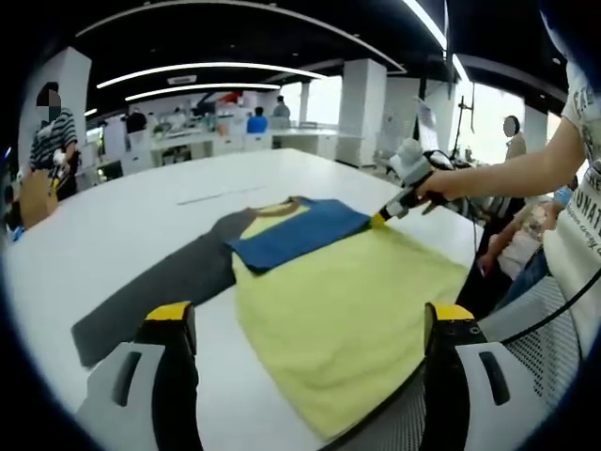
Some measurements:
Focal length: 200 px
The distance of the white counter at (141, 216) from the long strip lights at (203, 65) is about 5.24 m.
The depth at the long strip lights at (203, 65) is 3.24 m.
The straight-line distance between the garment at (338, 310) and pixel (314, 362) is 0.08 m.
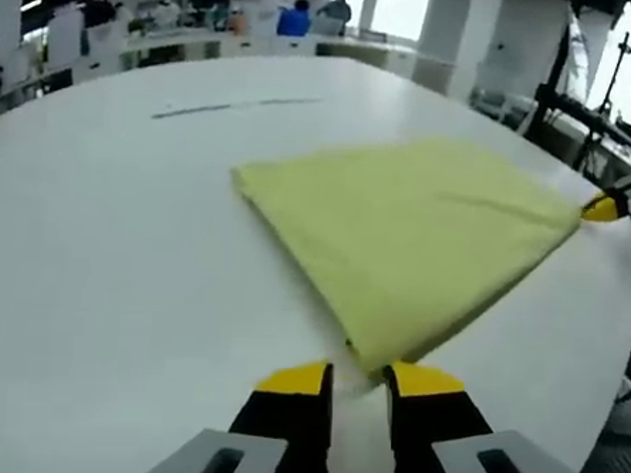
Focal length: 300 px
The distance of pixel (290, 371) from pixel (155, 236) is about 0.15 m.
The depth at pixel (358, 425) is 0.12 m.
The straight-line distance between pixel (356, 357) and pixel (233, 293) is 0.08 m.
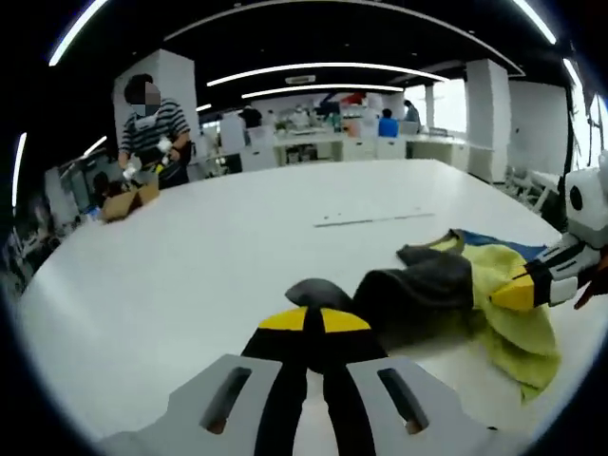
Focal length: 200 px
The distance of pixel (433, 195) from the white table at (190, 266) is about 0.66 m.
The depth at the white table at (190, 266) is 0.33 m.
The straight-line distance between the person at (152, 123) and pixel (313, 212) is 1.20 m.
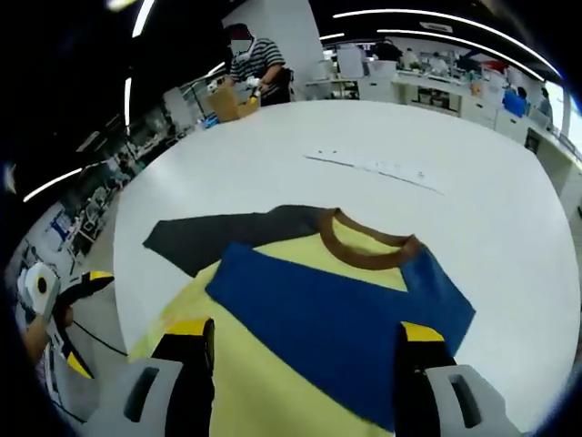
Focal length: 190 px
The distance of the pale strip at (373, 167) from pixel (178, 208) is about 0.48 m.
The depth at the pale strip at (373, 167) is 0.35 m.
The straight-line distance between the blue sleeve at (336, 309) and pixel (336, 285) is 0.03 m.
